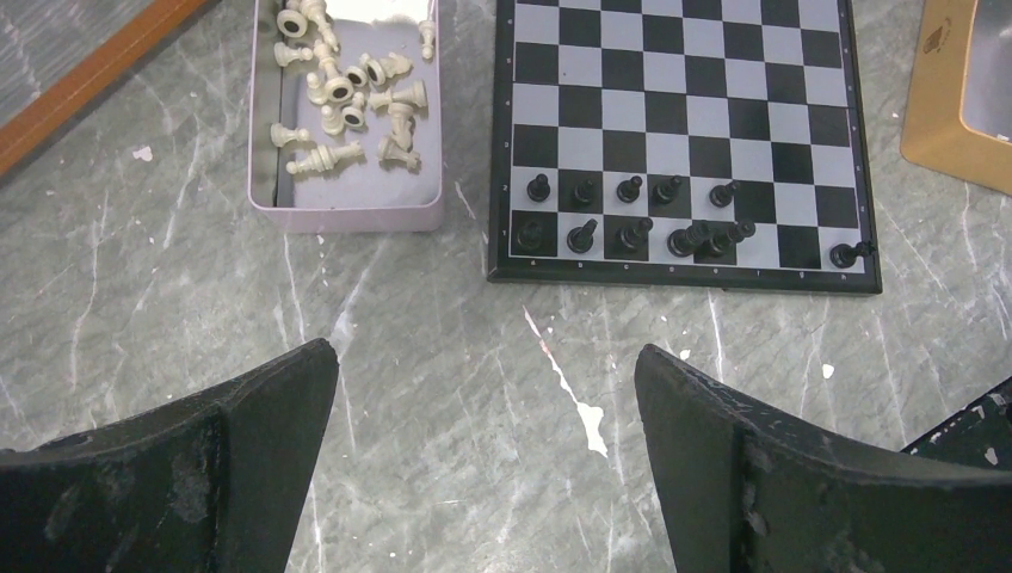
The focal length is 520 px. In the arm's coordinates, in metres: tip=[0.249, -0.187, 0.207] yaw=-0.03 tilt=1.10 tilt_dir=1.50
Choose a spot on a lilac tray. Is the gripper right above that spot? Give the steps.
Lilac tray: pixel (346, 217)
Spot straight below the gripper: (467, 377)
Offset right in the image ≈ -0.079 m
Offset up in the image ≈ 0.096 m
Image right, in the arm's axes = (cos(yaw), sin(yaw)) = (cos(-0.03), sin(-0.03)) = (1.000, -0.030)
Image up, in the arm's axes = (-sin(yaw), cos(yaw)) = (0.030, 1.000)
Move = offset right × image right + offset up × image up = -0.079 × (1.000, -0.030) + 0.096 × (0.030, 1.000) = (-0.076, 0.098) m
Target = tip + move = (0.249, -0.187) + (-0.076, 0.098) = (0.173, -0.089) m
Length of the move = √((-0.076)² + 0.098²) = 0.124 m
Lined up (within 0.02 m)? 0.124 ≥ 0.02, so no
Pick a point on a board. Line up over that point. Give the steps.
Board: pixel (680, 281)
Spot straight below the gripper: (467, 377)
Offset right in the image ≈ 0.143 m
Offset up in the image ≈ 0.066 m
Image right, in the arm's axes = (cos(yaw), sin(yaw)) = (cos(-0.03), sin(-0.03)) = (1.000, -0.030)
Image up, in the arm's axes = (-sin(yaw), cos(yaw)) = (0.030, 1.000)
Move = offset right × image right + offset up × image up = 0.143 × (1.000, -0.030) + 0.066 × (0.030, 1.000) = (0.145, 0.062) m
Target = tip + move = (0.249, -0.187) + (0.145, 0.062) = (0.394, -0.125) m
Length of the move = √(0.145² + 0.062²) = 0.158 m
Lined up before the move (within 0.02 m)? 0.158 ≥ 0.02, so no
